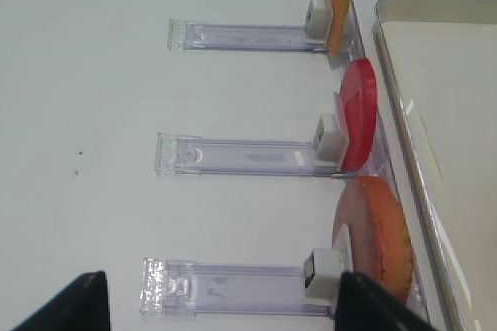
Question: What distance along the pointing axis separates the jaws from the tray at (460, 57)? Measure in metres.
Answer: 0.377

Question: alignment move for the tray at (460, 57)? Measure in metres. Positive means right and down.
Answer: 0.233, -0.006

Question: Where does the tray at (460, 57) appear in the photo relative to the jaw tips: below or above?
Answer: above

